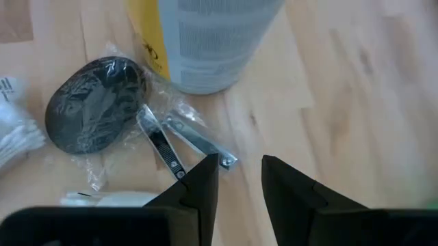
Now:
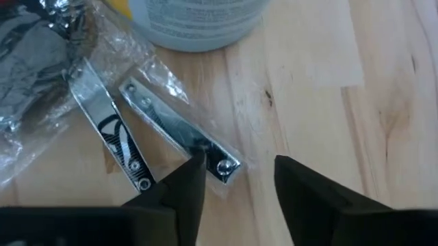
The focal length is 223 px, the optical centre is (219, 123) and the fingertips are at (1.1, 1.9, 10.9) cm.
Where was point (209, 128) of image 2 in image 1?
[217, 140]
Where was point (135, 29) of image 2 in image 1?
[171, 85]
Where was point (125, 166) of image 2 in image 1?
[169, 164]
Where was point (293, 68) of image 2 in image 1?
[267, 99]
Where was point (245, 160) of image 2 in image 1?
[240, 157]
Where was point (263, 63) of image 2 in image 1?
[248, 97]
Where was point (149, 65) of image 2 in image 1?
[179, 105]
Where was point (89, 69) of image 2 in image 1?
[148, 111]
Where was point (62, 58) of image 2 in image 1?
[133, 106]
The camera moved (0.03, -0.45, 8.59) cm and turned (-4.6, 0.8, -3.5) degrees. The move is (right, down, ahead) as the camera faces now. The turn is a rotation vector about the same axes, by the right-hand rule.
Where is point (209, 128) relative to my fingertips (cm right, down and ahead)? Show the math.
Same point in image 1: (217, 140)
Lens distortion: small
Corrected for the turn = (217, 140) rotated by (4.6, -0.8, 3.5) degrees = (213, 122)
Shift in y = 122 - 128 = -6 px, too small to triangulate
Depth ≈ 13.4 cm
Right of the camera = (x - centre x) × depth / focal length = (209 - 219) × 13.4 / 223 = -0.6 cm
Down from the camera = (y - centre y) × depth / focal length = (128 - 123) × 13.4 / 223 = 0.3 cm
From the fingertips = (right, down, depth) - fingertips = (-0.6, 0.3, 13.4) - (1.1, 1.9, 10.9) = (-1.7, -1.6, 2.5) cm
Would closing now pinch that exact spot? no
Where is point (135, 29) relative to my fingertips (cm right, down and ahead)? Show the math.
Same point in image 1: (171, 85)
Lens distortion: small
Corrected for the turn = (171, 85) rotated by (4.6, -0.8, 3.5) degrees = (170, 63)
Shift in x = 170 - 135 = 35 px
Pixels from centre = 170 - 219 = -49 px
Depth = (focal length × move right - pixels from centre × move ahead) / shift = (223 × 0.03 - (-49) × 8.59) / 35 = (6.69 - (-420.91)) / 35 = 427.6 / 35 = 12.2 cm
Right of the camera = (x - centre x) × depth / focal length = (135 - 219) × 12.2 / 223 = -4.6 cm
Down from the camera = (y - centre y) × depth / focal length = (29 - 123) × 12.2 / 223 = -5.1 cm
From the fingertips = (right, down, depth) - fingertips = (-4.6, -5.1, 12.2) - (1.1, 1.9, 10.9) = (-5.7, -7.0, 1.3) cm
Would closing now pinch that exact spot? no
